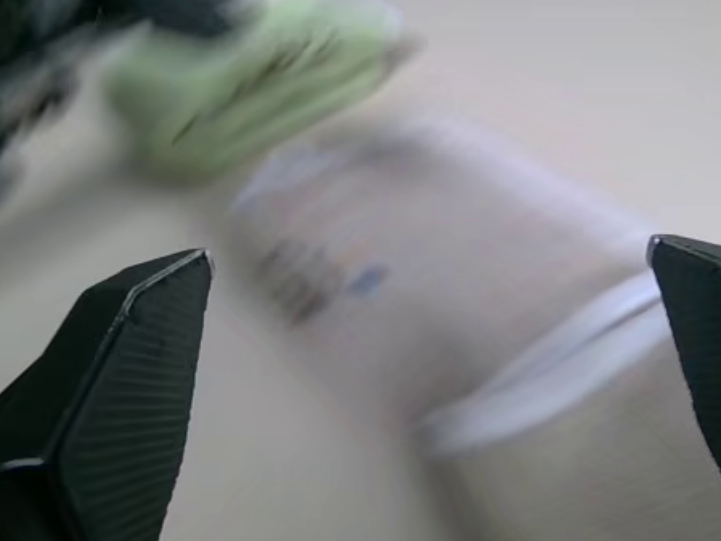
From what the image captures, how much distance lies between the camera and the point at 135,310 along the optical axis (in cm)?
7.2

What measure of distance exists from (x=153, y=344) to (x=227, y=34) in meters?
0.138

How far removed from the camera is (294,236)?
0.270m

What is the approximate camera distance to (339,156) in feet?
1.019

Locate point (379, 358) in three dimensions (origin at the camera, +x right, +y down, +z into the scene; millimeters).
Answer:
(6, 29, 211)

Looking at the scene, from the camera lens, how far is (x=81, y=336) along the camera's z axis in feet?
0.226

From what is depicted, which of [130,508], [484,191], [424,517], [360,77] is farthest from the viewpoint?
[360,77]

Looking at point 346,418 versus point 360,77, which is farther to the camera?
point 360,77

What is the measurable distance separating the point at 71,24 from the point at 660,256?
0.183 metres

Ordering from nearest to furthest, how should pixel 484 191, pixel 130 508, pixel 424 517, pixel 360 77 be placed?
pixel 130 508 → pixel 424 517 → pixel 484 191 → pixel 360 77

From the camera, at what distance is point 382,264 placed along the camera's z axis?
24.1 centimetres

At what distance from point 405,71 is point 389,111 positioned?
4.6 cm

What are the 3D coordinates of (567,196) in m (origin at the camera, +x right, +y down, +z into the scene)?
(0.081, -0.029, 0.247)

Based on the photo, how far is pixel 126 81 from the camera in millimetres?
340

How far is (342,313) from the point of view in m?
0.230

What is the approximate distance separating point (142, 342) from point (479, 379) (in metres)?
0.137

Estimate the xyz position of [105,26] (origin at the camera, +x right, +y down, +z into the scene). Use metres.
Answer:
(-0.084, -0.080, 0.205)

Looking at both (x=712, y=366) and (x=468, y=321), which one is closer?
(x=712, y=366)

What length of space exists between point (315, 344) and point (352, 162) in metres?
0.112

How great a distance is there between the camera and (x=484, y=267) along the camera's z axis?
22.8 cm

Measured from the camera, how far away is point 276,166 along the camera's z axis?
32.0 centimetres

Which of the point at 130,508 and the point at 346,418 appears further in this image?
the point at 346,418

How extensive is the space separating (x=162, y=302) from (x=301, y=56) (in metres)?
0.279
